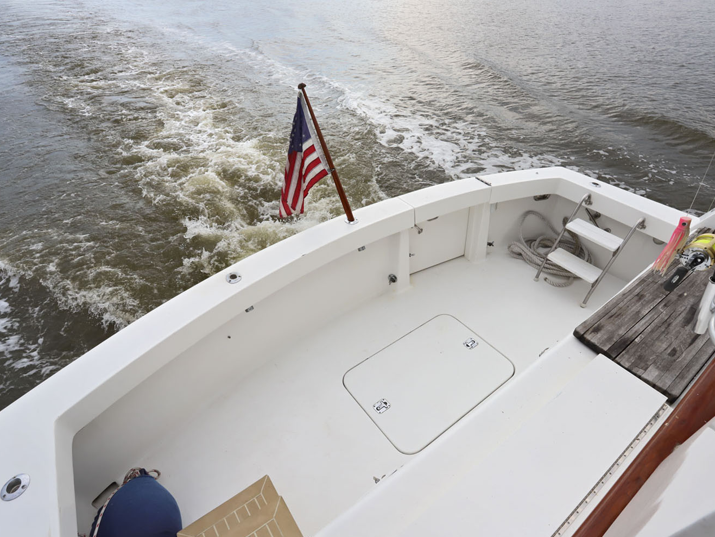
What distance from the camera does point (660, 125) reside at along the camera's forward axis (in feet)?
23.0

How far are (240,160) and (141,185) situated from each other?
1.33 m

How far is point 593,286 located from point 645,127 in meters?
6.83

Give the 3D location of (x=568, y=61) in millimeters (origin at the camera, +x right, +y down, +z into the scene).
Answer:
(5225, -5117, 9586)

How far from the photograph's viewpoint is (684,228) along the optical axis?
114 centimetres

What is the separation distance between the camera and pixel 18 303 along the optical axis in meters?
3.94

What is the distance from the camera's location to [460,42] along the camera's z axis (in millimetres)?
11393

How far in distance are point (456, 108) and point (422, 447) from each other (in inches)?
302

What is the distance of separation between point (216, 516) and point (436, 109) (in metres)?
8.11

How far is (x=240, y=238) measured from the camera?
14.6ft

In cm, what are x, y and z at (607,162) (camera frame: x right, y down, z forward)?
(410, -173, 632)

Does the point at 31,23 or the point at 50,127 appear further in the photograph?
the point at 31,23

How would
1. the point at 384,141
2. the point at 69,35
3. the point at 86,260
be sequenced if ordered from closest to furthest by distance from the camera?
the point at 86,260 < the point at 384,141 < the point at 69,35

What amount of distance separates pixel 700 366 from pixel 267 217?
4.26 m

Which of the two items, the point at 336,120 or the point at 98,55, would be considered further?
the point at 98,55

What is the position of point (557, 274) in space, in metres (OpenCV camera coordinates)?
(1.23, 0.04, 2.39)

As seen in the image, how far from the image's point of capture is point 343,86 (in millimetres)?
8829

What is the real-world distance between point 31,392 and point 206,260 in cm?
303

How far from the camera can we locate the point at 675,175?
5990 millimetres

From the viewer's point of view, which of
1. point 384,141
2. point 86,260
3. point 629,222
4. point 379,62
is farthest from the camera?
point 379,62

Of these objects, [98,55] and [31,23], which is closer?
[98,55]

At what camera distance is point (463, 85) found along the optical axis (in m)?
8.92

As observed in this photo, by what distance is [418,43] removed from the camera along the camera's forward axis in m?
11.5
